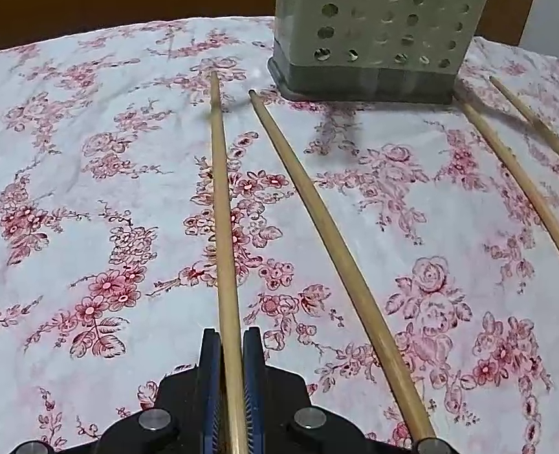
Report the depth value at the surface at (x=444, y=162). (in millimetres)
approximately 210 mm
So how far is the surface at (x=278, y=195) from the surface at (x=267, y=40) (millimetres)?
approximately 176 mm
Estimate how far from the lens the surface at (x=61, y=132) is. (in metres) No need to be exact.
approximately 0.19 m
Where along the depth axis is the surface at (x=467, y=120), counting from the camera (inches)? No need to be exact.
approximately 10 in
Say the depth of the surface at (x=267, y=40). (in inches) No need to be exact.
approximately 11 in
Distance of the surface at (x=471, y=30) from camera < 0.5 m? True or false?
true
